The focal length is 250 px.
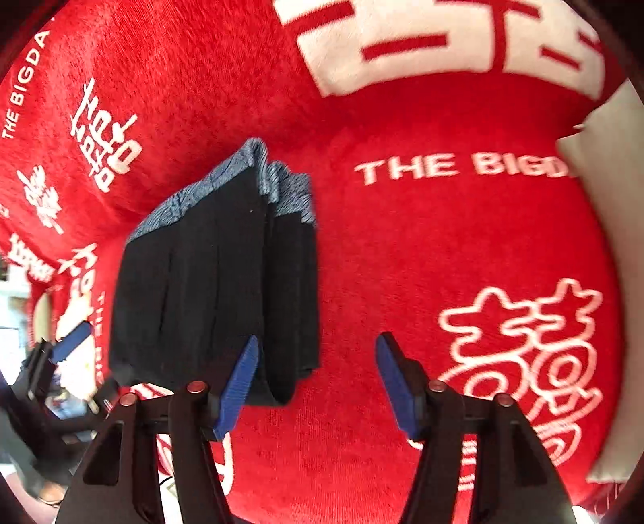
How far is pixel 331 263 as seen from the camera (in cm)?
21.6

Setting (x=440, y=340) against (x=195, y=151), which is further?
(x=195, y=151)

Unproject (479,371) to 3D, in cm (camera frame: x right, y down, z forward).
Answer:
(12.5, 7.5, 15.0)

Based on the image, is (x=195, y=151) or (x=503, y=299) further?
(x=195, y=151)

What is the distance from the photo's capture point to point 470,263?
0.565 feet

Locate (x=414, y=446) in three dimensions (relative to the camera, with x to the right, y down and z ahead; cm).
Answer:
(7.9, 14.0, 15.3)

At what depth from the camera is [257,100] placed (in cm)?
18.4

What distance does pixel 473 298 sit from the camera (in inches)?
6.50

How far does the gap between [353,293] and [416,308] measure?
0.053 meters

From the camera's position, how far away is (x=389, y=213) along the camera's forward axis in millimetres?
208

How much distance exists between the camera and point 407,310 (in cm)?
18.4

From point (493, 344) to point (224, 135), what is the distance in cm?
31.8

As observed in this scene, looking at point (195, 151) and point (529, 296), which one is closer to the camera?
point (529, 296)

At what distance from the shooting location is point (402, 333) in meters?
0.181

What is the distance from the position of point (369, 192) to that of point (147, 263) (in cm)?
24.7

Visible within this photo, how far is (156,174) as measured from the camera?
0.263 metres

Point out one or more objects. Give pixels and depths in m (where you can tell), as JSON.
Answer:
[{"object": "red blanket", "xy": [402, 262], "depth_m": 0.194}, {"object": "folded pants", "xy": [209, 290]}]

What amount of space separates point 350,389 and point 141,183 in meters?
0.369
